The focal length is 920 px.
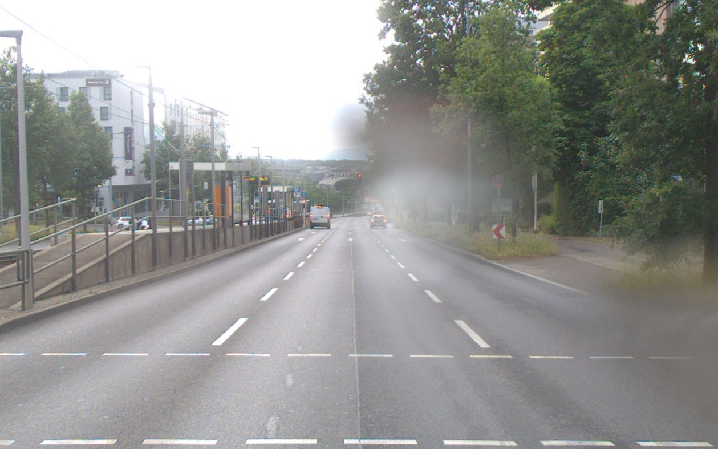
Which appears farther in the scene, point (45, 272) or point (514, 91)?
point (514, 91)

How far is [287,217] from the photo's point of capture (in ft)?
248

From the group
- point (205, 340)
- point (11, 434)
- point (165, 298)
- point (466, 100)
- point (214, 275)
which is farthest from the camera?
point (466, 100)

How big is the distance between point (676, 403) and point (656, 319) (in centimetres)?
691

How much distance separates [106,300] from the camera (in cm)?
1694

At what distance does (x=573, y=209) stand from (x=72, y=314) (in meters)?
39.7

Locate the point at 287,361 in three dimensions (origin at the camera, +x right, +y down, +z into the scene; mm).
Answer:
(-772, 1421, 10029)

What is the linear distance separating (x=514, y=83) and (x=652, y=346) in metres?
27.1

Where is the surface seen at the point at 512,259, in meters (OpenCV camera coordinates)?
(5.59, 1.21, 33.45)

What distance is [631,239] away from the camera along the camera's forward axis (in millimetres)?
17268

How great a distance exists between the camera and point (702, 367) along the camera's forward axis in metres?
9.87

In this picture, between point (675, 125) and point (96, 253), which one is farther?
point (96, 253)

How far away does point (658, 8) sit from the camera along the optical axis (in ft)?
59.0

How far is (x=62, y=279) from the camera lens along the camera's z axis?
1737 cm

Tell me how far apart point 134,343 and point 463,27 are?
3598 centimetres

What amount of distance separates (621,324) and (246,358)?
6318 millimetres

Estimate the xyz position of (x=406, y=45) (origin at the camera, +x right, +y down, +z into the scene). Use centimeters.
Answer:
(221, -798, 4301)

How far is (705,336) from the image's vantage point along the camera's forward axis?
12400 mm

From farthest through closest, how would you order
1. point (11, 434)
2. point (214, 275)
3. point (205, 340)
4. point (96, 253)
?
point (214, 275)
point (96, 253)
point (205, 340)
point (11, 434)

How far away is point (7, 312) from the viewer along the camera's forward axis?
1396 centimetres

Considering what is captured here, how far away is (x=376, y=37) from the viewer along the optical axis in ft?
154

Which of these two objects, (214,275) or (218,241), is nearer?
(214,275)

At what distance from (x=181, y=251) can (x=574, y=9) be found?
51.7ft
